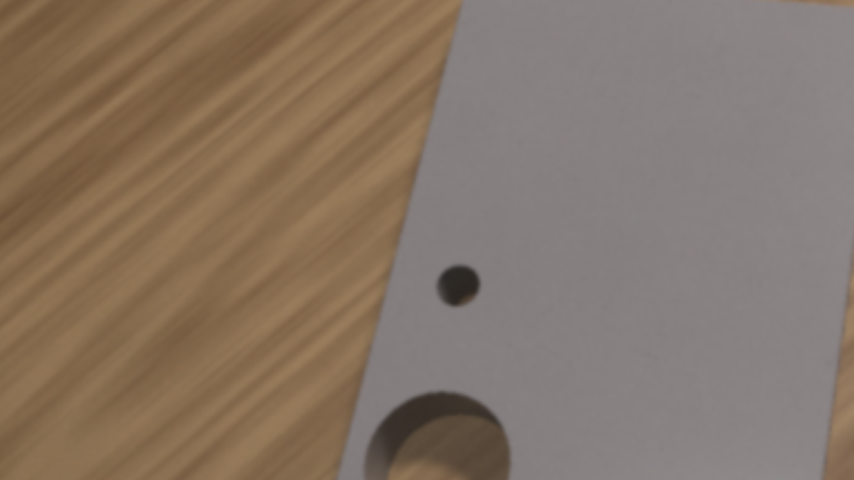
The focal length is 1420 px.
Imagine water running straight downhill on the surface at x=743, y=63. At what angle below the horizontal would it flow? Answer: ~0 deg
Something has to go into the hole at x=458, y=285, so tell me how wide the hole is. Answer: ~0.011 m
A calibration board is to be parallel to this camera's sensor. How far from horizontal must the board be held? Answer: ~27 deg
